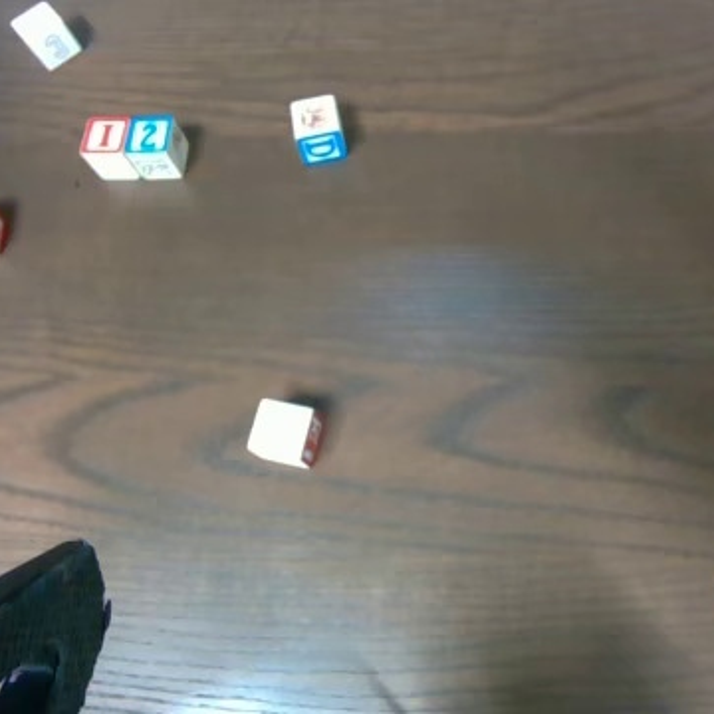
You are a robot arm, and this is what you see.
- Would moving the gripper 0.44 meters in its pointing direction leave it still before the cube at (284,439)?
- no
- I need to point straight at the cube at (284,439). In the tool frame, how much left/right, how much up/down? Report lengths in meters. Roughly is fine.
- Move the gripper 0.07 meters to the left and 0.12 meters down.
